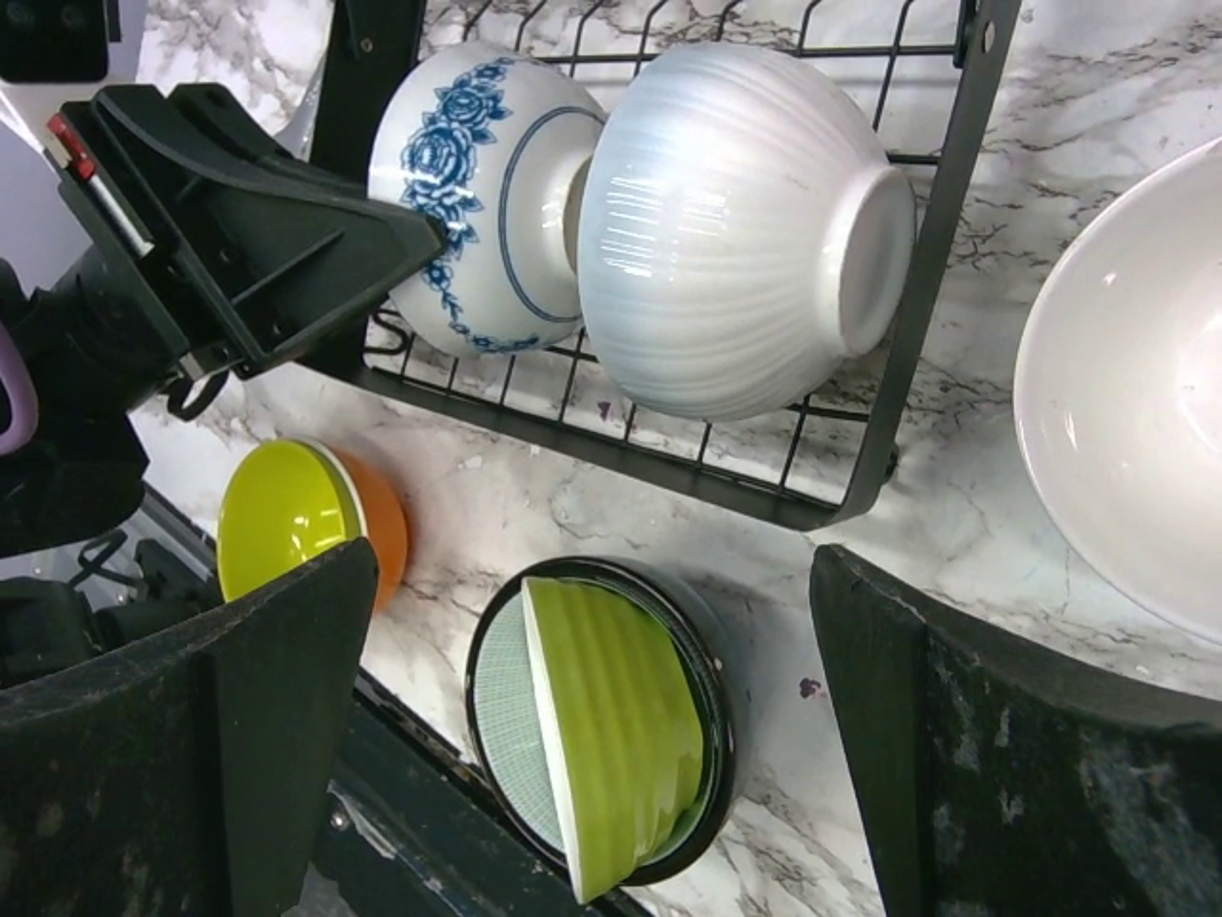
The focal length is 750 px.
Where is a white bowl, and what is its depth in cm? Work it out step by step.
Location: (749, 218)
Edge pixels: (703, 419), (784, 55)
Size in the image = sqrt((784 - 703)**2 + (419 - 55)**2) = 373 px
Physical size ~ 10.4 cm
Distance from the camera = focal length * physical size / size in the image = 750 * 10.4 / 373 = 20.9 cm
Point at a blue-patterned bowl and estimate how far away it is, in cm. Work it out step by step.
Location: (485, 134)
Edge pixels: (461, 353), (498, 48)
Size in the image = sqrt((498 - 461)**2 + (353 - 48)**2) = 307 px
Physical size ~ 10.7 cm
Distance from the camera = focal length * physical size / size in the image = 750 * 10.7 / 307 = 26.1 cm
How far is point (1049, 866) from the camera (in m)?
0.067
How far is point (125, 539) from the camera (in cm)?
58.7
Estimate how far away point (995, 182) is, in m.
0.262
